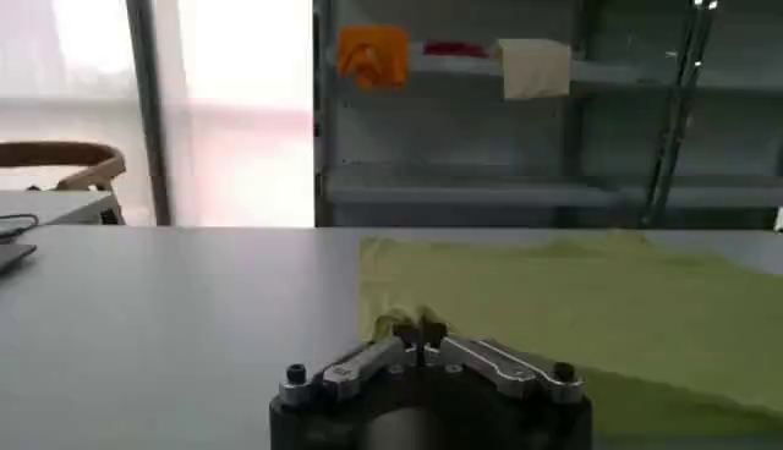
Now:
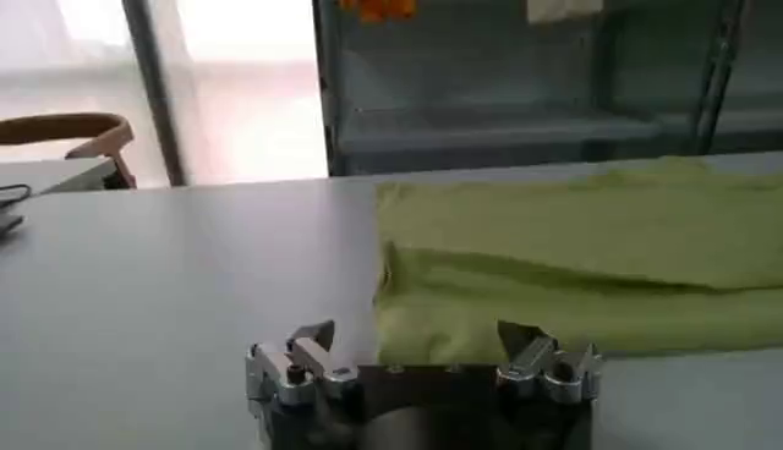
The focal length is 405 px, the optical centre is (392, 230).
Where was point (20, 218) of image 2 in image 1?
[34, 247]
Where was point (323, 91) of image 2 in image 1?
[316, 142]
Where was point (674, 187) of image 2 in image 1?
[618, 258]
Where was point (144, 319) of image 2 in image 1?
[154, 347]
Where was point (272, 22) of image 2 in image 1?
[272, 75]
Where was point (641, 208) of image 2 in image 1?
[587, 275]
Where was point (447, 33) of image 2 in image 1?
[433, 99]
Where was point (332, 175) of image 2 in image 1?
[318, 224]
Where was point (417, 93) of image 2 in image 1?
[403, 150]
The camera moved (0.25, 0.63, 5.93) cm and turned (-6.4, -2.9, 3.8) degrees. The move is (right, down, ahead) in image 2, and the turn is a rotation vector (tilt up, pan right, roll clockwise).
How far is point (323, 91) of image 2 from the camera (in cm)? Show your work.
In image 1: (316, 142)
Lens distortion: small
Corrected for the turn = (316, 142) rotated by (6.4, 2.9, -3.8) degrees = (328, 99)
Shift in y = 99 - 91 = 8 px, too small to triangulate
Depth by eye: about 91.9 cm
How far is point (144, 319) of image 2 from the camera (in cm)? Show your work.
In image 1: (154, 347)
Lens distortion: small
Corrected for the turn = (154, 347) rotated by (6.4, 2.9, -3.8) degrees = (193, 311)
Shift in x = 193 - 144 = 49 px
Pixels from centre = 193 - 392 = -199 px
Depth = (focal length * move right - pixels from centre * move ahead) / shift = (405 * 0.25 - (-199) * 5.93) / 49 = (101.25 - (-1180.07)) / 49 = 1281.32 / 49 = 26.1 cm
